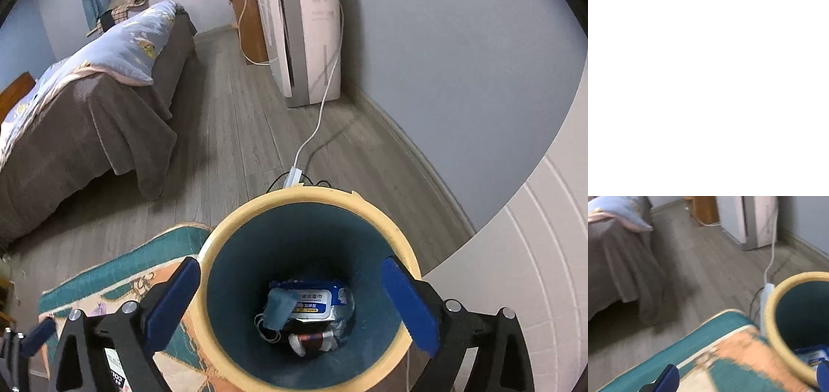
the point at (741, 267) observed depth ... 87.6 centimeters.
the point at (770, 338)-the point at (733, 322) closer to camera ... The point at (770, 338).
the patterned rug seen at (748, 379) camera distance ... 23.4 centimeters.
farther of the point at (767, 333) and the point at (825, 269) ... The point at (825, 269).
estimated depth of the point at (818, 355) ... 36.6 centimeters.
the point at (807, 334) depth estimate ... 40.5 centimeters.
